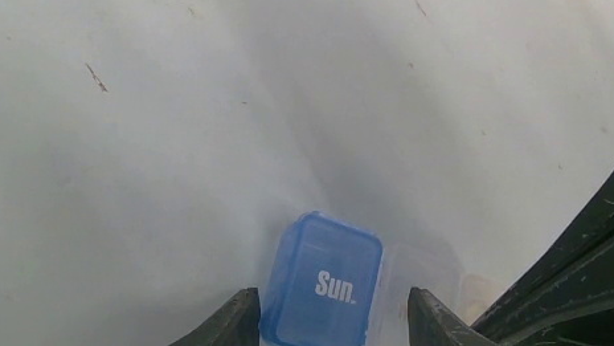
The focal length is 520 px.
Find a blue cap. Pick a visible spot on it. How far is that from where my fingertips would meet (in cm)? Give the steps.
Where the fingertips would meet: at (332, 284), depth ≈ 14.9 cm
Blue cap: at (318, 298), depth ≈ 14.3 cm
Forward = object depth − fingertip depth = 14.3 − 14.9 = -0.6 cm
Right of the fingertips ≈ -0.4 cm
Down from the fingertips ≈ 0.3 cm
Straight-line distance = √(forward² + right² + down²) = √((-0.6)² + (-0.4)² + 0.3²) = 0.8 cm
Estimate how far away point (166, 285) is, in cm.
15.0
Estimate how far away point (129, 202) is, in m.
0.151
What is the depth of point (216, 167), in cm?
16.5
